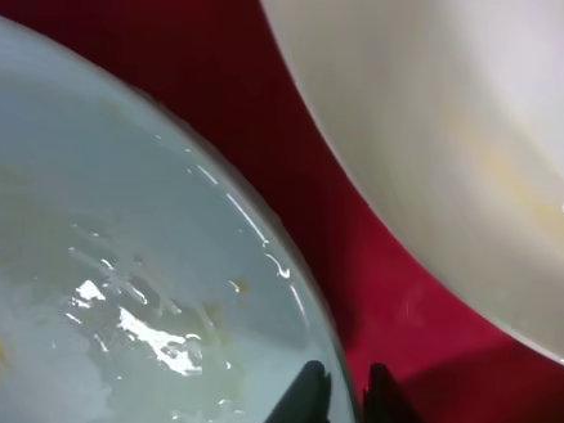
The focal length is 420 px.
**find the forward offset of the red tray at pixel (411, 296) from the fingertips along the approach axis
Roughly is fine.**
0.01 m

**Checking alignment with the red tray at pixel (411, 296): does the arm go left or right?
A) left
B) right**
B

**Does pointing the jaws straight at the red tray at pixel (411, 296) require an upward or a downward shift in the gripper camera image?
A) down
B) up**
B

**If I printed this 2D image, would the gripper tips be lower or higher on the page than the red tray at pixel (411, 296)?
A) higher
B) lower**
B

